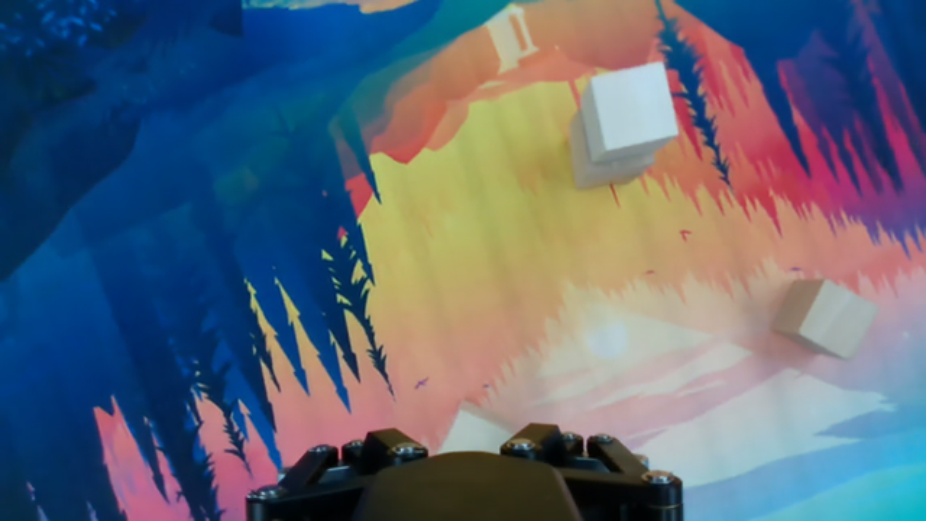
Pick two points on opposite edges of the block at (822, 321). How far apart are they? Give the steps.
Real span: about 3.3 cm
Opposite edges: (809, 348), (840, 287)
Span in pixels = sqrt((840 - 809)^2 + (348 - 287)^2) = 68 px
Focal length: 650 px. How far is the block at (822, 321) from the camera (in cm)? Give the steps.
Distance from the camera = focal length * real span / span in pixels = 650 * 3.3 / 68 = 31.5 cm
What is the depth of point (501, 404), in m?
0.35
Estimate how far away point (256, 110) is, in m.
0.35
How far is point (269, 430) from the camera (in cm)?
34.9
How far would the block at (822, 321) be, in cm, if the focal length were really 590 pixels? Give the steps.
Distance from the camera = focal length * real span / span in pixels = 590 * 3.3 / 68 = 28.6 cm
